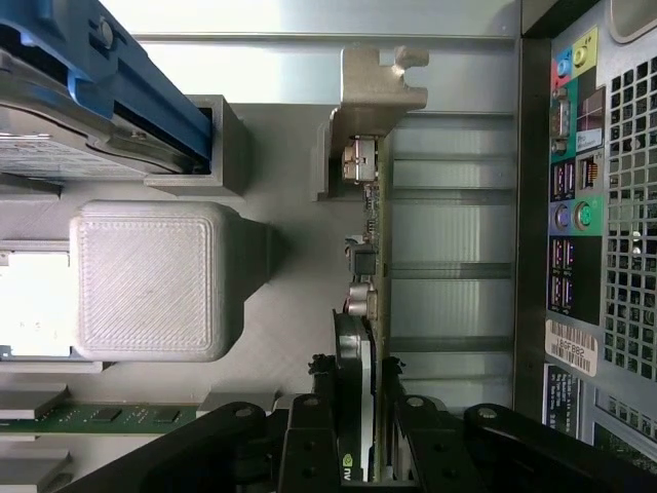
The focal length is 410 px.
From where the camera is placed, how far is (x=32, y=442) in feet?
0.697

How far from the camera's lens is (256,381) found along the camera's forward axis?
21.3cm

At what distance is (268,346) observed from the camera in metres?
0.212

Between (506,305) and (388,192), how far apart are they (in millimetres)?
88

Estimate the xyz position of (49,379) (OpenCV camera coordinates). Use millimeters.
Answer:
(-145, 67, 208)

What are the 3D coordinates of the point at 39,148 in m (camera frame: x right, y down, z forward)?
(-0.086, -0.031, 0.119)

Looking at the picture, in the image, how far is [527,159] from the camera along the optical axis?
0.198 metres

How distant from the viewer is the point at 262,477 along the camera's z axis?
0.318ft

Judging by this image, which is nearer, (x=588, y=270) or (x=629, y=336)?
(x=629, y=336)

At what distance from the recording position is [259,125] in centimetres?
20.7

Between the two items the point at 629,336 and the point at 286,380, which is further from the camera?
the point at 286,380

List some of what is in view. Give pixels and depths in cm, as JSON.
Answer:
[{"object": "gpu", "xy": [366, 258], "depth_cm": 14.5}, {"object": "grey block", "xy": [148, 277], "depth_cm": 6.9}]

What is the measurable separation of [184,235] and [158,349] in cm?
2.0

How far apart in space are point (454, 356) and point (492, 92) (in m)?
0.141

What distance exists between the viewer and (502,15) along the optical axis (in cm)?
20.7

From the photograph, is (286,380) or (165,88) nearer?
(165,88)

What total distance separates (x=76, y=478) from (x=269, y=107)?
221mm

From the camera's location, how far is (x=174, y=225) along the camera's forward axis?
6.9 cm
